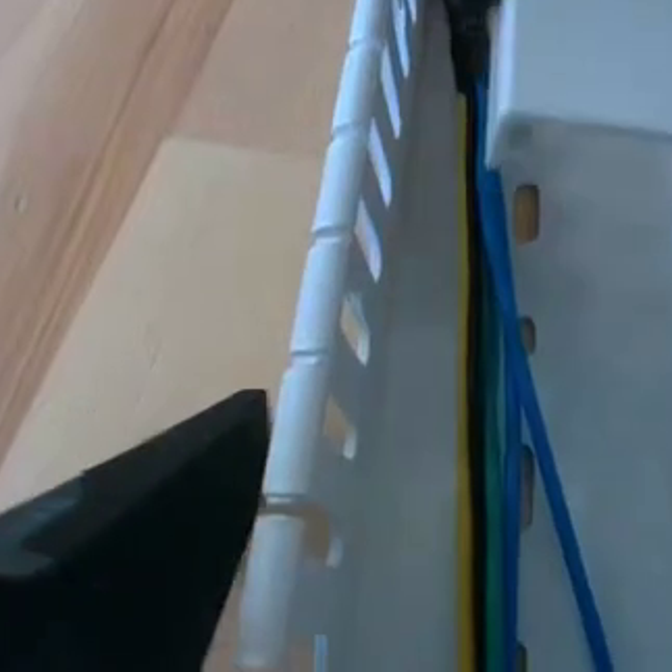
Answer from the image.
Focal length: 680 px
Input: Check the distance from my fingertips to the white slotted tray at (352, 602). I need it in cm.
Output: 3.5
